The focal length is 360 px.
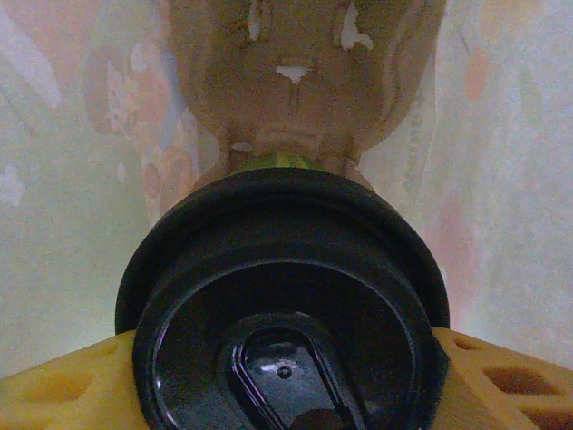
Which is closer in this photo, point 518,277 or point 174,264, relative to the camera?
point 174,264

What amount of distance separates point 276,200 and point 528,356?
0.063 m

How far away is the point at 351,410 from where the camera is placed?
8.3 centimetres

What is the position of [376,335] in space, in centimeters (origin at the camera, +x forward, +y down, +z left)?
(7.9, 2.7, -2.0)

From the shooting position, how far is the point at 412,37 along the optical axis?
0.496 feet

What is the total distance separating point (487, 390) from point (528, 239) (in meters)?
0.206

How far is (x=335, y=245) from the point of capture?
7.2 cm

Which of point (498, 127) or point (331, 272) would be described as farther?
point (498, 127)

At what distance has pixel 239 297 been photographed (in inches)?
3.02

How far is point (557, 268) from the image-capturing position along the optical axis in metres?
0.237

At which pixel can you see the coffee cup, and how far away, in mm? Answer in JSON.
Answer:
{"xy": [286, 270], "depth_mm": 76}

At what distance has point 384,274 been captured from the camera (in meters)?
0.073

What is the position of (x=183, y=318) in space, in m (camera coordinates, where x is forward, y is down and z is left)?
(0.076, 0.022, 0.022)

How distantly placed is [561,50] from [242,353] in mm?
222

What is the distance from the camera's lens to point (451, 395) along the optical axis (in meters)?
0.075

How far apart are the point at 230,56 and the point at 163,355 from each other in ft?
0.413

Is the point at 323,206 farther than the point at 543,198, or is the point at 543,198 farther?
the point at 543,198

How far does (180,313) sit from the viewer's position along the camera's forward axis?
75mm
